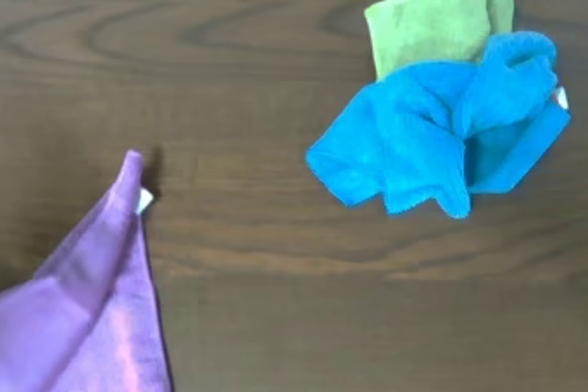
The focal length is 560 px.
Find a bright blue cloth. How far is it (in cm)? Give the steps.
Pixel: (440, 135)
Endpoints: (417, 65), (468, 211)
Size in pixels = √((468 − 417)² + (211 − 65)²) = 155 px
True size ≈ 12.3 cm
Distance from the camera = focal length × true size / size in pixels = 560 × 12.3 / 155 = 44.4 cm
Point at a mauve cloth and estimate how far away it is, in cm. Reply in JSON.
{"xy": [42, 365], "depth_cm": 44.6}
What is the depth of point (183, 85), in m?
0.529
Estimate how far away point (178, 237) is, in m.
0.477
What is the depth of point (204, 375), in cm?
43.7
